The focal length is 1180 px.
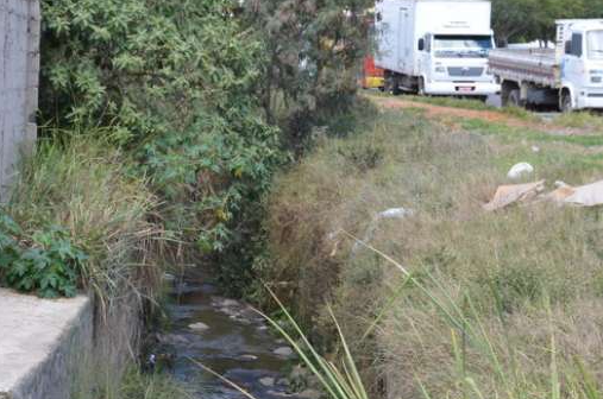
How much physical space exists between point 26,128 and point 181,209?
4.92 feet

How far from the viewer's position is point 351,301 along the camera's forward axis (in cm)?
970

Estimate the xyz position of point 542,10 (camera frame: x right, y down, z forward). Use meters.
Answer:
(11.18, -8.79, 55.28)

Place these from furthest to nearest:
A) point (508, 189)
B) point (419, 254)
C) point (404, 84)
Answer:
point (404, 84) > point (508, 189) > point (419, 254)

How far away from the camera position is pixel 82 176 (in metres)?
9.05

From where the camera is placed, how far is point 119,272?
839cm

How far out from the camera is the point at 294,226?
14.1 meters

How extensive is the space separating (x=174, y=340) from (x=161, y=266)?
2.88 m

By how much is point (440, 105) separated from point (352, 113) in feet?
31.2

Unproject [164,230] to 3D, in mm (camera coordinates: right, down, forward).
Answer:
(-1087, 250, 9384)

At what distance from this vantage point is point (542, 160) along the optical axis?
1380 cm

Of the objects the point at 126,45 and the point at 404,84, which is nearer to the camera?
the point at 126,45

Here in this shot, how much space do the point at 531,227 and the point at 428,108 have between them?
16357 millimetres

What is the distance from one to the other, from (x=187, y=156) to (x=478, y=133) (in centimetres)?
881

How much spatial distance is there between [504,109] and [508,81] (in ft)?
26.0

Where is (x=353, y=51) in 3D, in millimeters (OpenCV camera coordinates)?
(804, -2279, 18275)

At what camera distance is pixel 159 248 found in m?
9.70

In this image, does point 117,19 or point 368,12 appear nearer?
point 117,19

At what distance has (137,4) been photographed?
11.2m

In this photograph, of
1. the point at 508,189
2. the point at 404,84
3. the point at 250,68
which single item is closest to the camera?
the point at 508,189

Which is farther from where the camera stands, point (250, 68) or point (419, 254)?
point (250, 68)

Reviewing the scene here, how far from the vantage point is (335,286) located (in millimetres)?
10904

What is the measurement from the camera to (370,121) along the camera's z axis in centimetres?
1867
